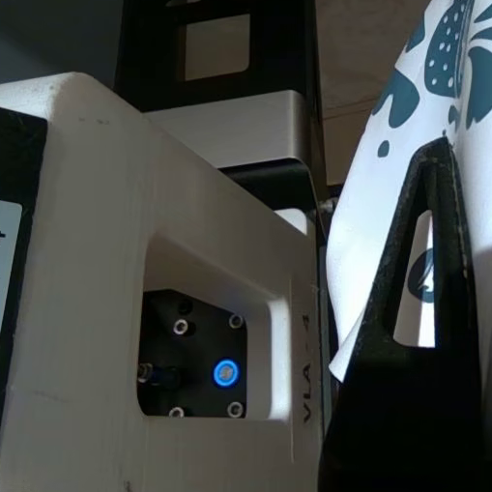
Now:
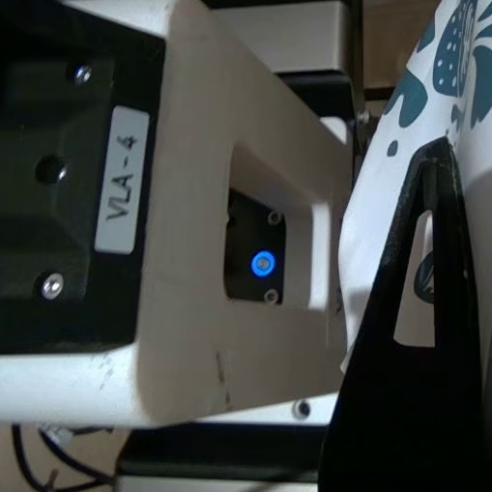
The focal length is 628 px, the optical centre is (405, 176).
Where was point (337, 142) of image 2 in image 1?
[296, 233]
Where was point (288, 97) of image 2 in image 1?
[228, 185]
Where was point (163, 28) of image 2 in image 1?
[46, 109]
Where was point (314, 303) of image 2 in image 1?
[276, 412]
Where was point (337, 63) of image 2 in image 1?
[293, 153]
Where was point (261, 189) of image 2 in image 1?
[208, 290]
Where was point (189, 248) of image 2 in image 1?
[83, 358]
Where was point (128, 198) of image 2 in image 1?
out of view
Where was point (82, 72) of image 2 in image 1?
out of view
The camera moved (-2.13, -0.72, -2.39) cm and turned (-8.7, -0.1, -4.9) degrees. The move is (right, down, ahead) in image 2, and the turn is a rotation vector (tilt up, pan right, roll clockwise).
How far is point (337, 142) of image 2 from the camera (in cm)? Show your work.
In image 1: (296, 233)
Lens distortion: small
With the camera's turn undone = (296, 233) rotated by (8.7, 0.1, 4.9) degrees = (297, 128)
Disparity in x = 297 - 337 = -40 px
Pixels from centre = 297 - 405 = -108 px
Depth = (focal length · move right - pixels from centre · move ahead) / disparity = (628 · (-2.13) - (-108) · (-2.39)) / (-40) = (-1337.64 - 258.12) / (-40) = -1595.76 / (-40) = 39.9 cm
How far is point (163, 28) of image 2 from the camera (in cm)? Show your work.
In image 1: (46, 109)
Lens distortion: small
With the camera's turn undone = (46, 109) rotated by (8.7, 0.1, 4.9) degrees = (47, -21)
Disparity in x = 47 - 163 = -116 px
Pixels from centre = 47 - 405 = -358 px
Depth = (focal length · move right - pixels from centre · move ahead) / disparity = (628 · (-2.13) - (-358) · (-2.39)) / (-116) = (-1337.64 - 855.62) / (-116) = -2193.26 / (-116) = 18.9 cm
